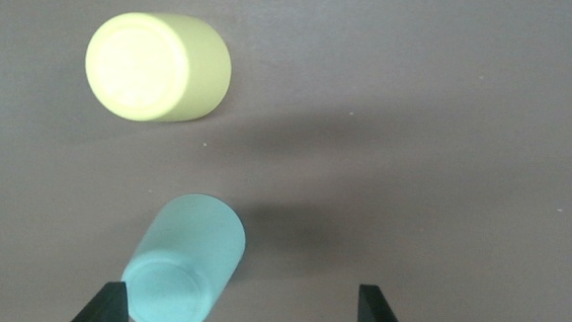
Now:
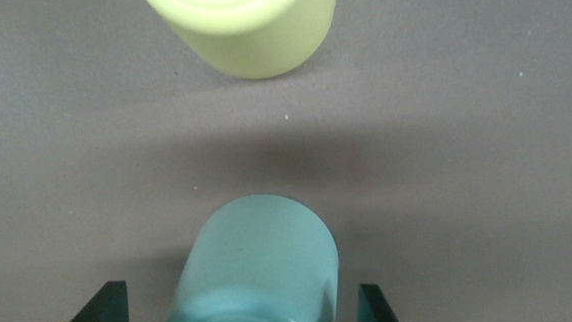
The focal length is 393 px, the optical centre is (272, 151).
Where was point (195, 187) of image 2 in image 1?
[150, 191]
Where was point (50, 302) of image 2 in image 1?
[58, 270]
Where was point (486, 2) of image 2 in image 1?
[327, 66]
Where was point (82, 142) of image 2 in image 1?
[72, 164]
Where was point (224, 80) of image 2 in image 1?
[163, 121]
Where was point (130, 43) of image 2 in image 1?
hidden
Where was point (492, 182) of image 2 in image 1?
[340, 180]
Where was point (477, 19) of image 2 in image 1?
[322, 77]
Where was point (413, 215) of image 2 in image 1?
[291, 203]
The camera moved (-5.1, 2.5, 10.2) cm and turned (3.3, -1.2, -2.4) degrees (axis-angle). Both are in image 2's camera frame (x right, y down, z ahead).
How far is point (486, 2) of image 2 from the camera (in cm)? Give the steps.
Match in image 1: (327, 66)
Lens distortion: small
With the camera's turn undone = (327, 66) rotated by (-3.3, 1.2, 2.4) degrees = (338, 92)
Parallax in x = 338 - 486 = -148 px
Pixels from centre = 338 - 272 = 66 px
Depth = (focal length * move right - pixels from centre * move ahead) / parallax = (393 * (-5.1) - 66 * 10.2) / (-148) = (-2004.3 - 673.2) / (-148) = -2677.5 / (-148) = 18.1 cm
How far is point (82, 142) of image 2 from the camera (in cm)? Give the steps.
Match in image 1: (72, 164)
Lens distortion: small
With the camera's turn undone = (72, 164) rotated by (-3.3, 1.2, 2.4) degrees = (81, 178)
Parallax in y = 178 - 142 = 36 px
Pixels from centre = 178 - 151 = 27 px
Depth = (focal length * move down - pixels from centre * move ahead) / parallax = (393 * 2.5 - 27 * 10.2) / 36 = (982.5 - 275.4) / 36 = 707.1 / 36 = 19.6 cm
